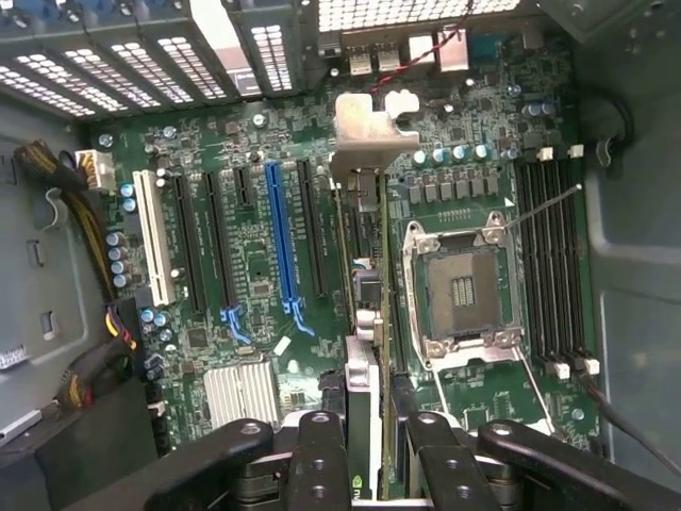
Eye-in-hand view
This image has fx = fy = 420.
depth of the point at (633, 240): 25.0 cm
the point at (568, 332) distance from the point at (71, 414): 30.4 cm
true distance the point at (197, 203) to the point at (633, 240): 27.3 cm
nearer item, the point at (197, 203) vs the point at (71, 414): the point at (71, 414)
